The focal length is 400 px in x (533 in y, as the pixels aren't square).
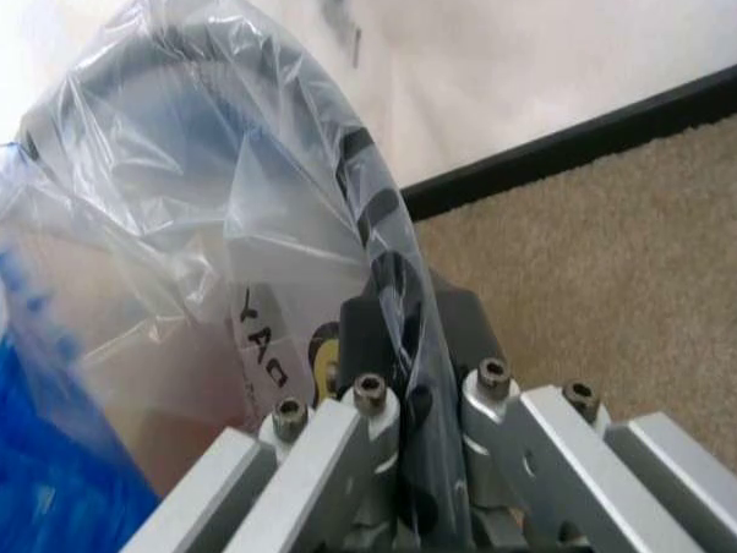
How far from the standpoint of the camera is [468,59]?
1.352ft

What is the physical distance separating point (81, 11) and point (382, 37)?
12.30 inches

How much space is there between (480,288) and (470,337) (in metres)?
0.41

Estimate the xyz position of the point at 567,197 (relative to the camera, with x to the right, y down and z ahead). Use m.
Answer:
(0.238, -0.070, 0.480)

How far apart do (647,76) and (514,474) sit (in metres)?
0.45

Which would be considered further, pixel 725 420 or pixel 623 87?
pixel 623 87

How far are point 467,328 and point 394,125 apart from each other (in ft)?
1.29

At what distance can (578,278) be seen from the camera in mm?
446

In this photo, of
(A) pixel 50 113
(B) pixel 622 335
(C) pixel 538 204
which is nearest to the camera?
(A) pixel 50 113

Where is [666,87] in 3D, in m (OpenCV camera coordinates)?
(0.308, -0.146, 0.416)

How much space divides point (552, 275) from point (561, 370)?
0.08 metres

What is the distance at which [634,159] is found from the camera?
17.96 inches

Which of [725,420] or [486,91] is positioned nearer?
[725,420]

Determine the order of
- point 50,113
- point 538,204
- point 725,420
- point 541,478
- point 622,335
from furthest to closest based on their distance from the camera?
point 538,204 → point 622,335 → point 725,420 → point 50,113 → point 541,478

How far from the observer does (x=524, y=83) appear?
0.43m

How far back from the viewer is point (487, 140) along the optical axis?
18.77 inches

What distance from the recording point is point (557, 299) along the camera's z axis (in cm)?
44.9

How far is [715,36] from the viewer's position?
14.96 inches

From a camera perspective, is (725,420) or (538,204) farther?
(538,204)

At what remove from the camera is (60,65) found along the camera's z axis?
0.45 metres

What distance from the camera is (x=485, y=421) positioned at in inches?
3.46

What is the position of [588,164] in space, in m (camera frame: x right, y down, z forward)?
(0.262, -0.100, 0.479)

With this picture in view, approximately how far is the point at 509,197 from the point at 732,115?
22.5 centimetres
